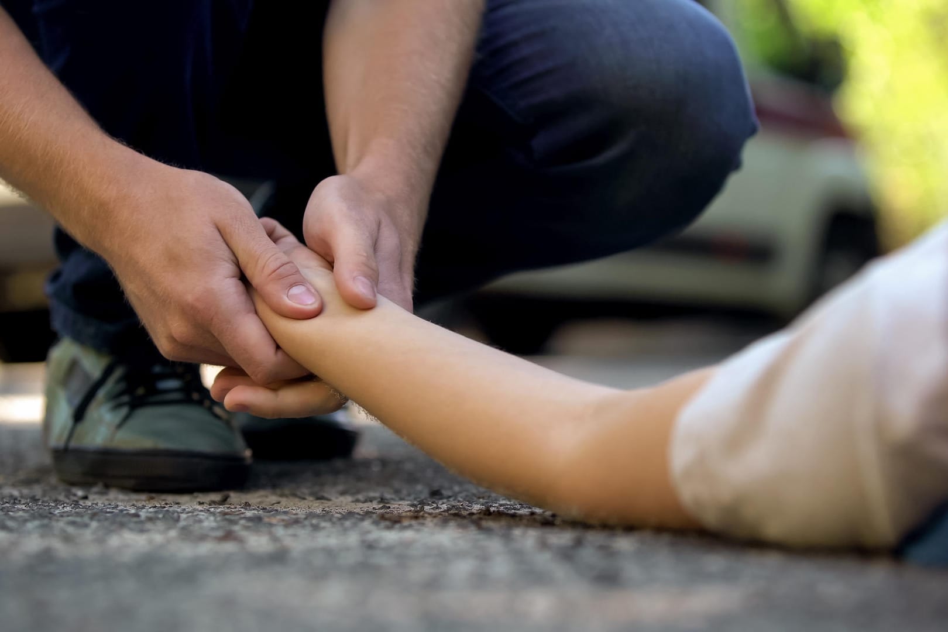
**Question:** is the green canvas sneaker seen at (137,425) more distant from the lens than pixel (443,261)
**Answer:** No

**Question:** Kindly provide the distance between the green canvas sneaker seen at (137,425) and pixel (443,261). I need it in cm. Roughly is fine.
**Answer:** 30 centimeters

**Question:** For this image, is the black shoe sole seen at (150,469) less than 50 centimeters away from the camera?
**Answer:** No

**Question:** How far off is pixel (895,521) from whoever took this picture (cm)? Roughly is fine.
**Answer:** 74 centimeters

